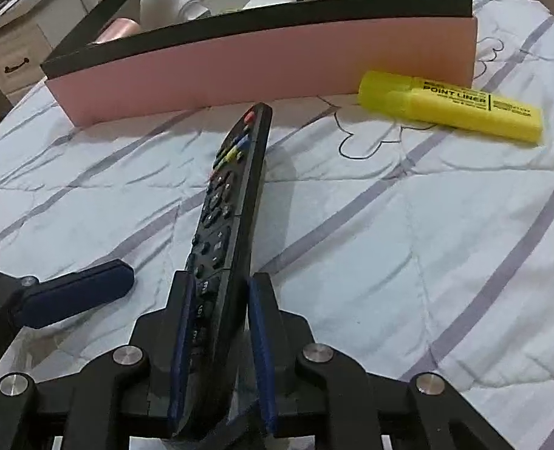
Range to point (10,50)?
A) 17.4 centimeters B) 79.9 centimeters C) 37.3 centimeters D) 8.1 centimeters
B)

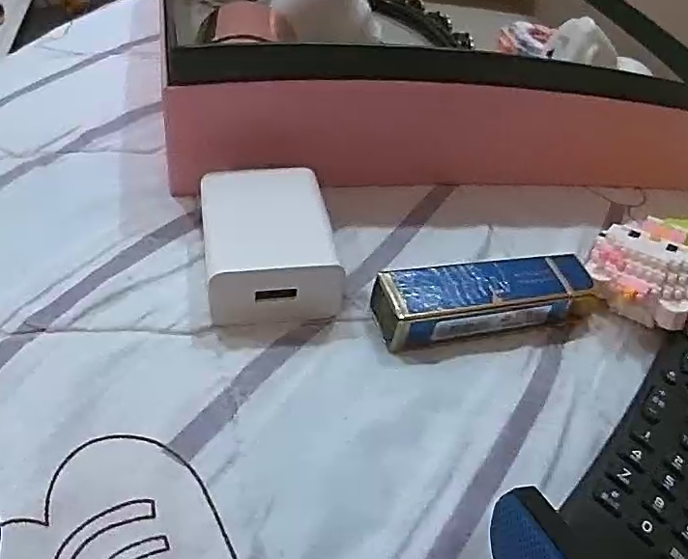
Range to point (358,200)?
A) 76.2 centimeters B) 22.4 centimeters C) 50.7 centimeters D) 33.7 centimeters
B)

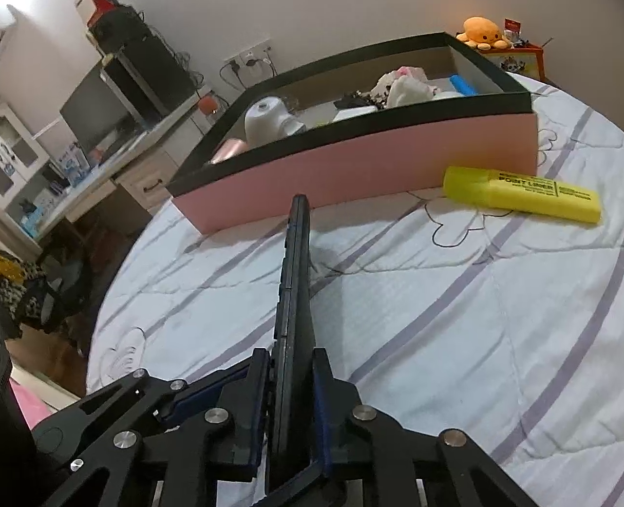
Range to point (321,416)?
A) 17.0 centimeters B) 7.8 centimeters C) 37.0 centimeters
B)

